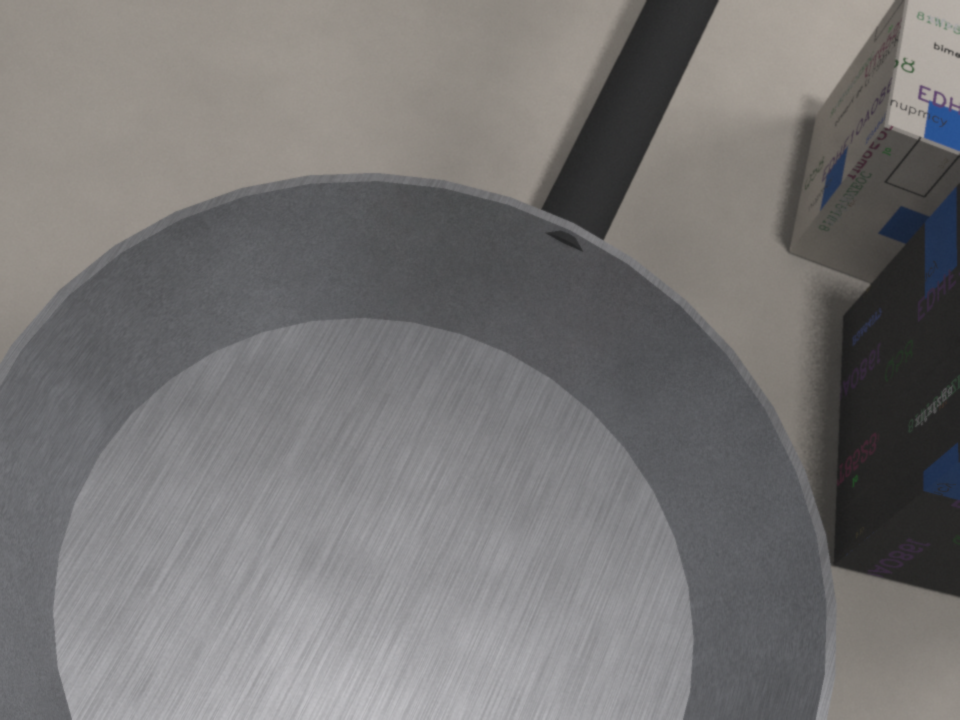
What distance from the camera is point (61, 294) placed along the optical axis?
41.2cm

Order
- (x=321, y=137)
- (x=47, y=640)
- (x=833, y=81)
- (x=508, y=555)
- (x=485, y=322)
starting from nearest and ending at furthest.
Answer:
(x=47, y=640), (x=508, y=555), (x=485, y=322), (x=321, y=137), (x=833, y=81)

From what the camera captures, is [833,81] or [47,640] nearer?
[47,640]

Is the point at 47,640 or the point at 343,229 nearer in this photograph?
the point at 47,640

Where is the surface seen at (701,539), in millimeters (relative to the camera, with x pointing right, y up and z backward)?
(67, -55, -460)

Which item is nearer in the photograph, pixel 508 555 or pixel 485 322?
pixel 508 555

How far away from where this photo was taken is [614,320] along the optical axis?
1.538 ft

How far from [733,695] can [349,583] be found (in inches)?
4.50

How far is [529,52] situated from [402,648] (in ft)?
0.766

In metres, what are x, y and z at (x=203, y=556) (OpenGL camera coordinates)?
(-0.079, -0.056, -0.429)

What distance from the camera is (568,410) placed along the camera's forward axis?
0.480 metres

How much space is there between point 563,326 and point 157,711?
169mm

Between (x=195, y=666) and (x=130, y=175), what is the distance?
0.543 ft

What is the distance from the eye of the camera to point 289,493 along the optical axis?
445 mm

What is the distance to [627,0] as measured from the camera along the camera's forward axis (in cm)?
57.7

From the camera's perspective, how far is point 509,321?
480 millimetres

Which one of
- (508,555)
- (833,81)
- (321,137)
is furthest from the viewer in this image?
(833,81)

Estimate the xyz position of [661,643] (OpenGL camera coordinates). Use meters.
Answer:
(0.054, -0.084, -0.449)

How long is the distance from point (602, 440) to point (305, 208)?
118mm

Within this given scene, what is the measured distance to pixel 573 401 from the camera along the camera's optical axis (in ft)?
1.581

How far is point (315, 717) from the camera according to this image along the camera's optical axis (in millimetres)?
415

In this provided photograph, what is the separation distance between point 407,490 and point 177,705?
0.304 feet

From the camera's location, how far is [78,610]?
1.358 ft
